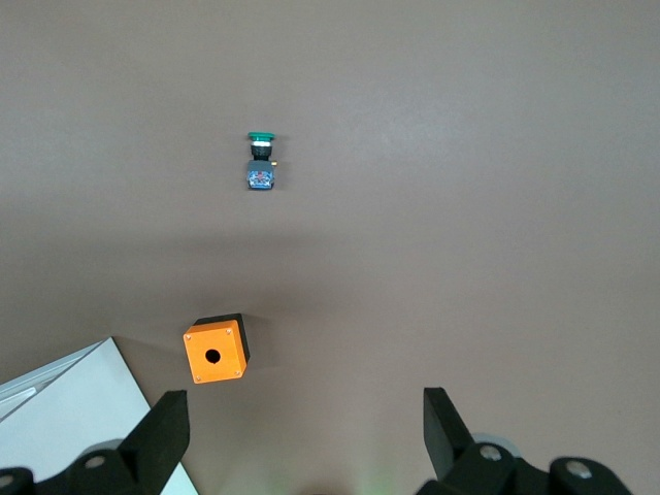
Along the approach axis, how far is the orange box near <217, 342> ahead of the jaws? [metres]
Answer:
0.399 m ahead.
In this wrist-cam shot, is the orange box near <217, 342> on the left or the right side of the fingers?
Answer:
Left!
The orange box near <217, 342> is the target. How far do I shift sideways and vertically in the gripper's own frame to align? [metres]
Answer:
Shift 0.151 m left and 0.122 m down.
